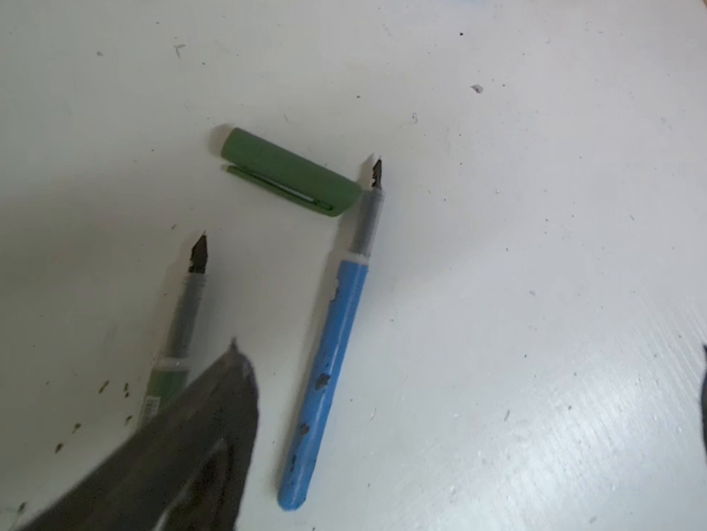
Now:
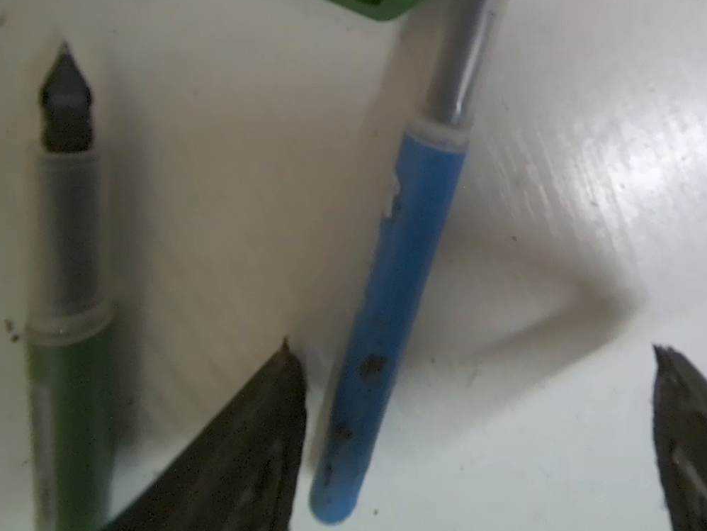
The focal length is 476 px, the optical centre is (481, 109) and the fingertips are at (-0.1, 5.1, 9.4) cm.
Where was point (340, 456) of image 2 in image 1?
[301, 447]
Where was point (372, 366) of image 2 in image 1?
[322, 381]
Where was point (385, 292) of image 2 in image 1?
[331, 335]
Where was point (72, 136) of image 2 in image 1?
[199, 266]
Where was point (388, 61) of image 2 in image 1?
[334, 236]
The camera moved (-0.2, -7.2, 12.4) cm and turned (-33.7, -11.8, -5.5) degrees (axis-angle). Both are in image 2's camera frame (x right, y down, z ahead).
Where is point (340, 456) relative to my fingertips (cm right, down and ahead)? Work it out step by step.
Same point in image 1: (301, 447)
Lens distortion: small
Corrected for the turn = (301, 447) rotated by (33.7, 11.8, 5.5) degrees = (417, 106)
Shift in y = 106 − 456 = -350 px
Pixels from centre = 106 − 109 = -3 px
Depth = (focal length × move down − pixels from centre × move ahead) / shift = (476 × (-7.2) − (-3) × 12.4) / (-350) = (-3427.2 − (-37.2)) / (-350) = -3390 / (-350) = 9.7 cm
Right of the camera ≈ -2.9 cm
Down from the camera ≈ 6.6 cm
Offset = (right, down, depth) − fingertips = (-2.9, 6.6, 9.7) − (-0.1, 5.1, 9.4) = (-2.8, 1.5, 0.3) cm
Would closing now pinch that exact spot? maybe
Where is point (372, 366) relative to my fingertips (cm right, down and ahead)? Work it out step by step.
Same point in image 1: (322, 381)
Lens distortion: small
Corrected for the turn = (322, 381) rotated by (33.7, 11.8, 5.5) degrees = (431, 62)
Shift in y = 62 − 366 = -304 px
Pixels from centre = 62 − 109 = -47 px
Depth = (focal length × move down − pixels from centre × move ahead) / shift = (476 × (-7.2) − (-47) × 12.4) / (-304) = (-3427.2 − (-582.8)) / (-304) = -2844.4 / (-304) = 9.4 cm
Right of the camera ≈ -2.1 cm
Down from the camera ≈ 4.7 cm
Offset = (right, down, depth) − fingertips = (-2.1, 4.7, 9.4) − (-0.1, 5.1, 9.4) = (-2.0, -0.4, 0.0) cm
Would closing now pinch that exact spot? maybe
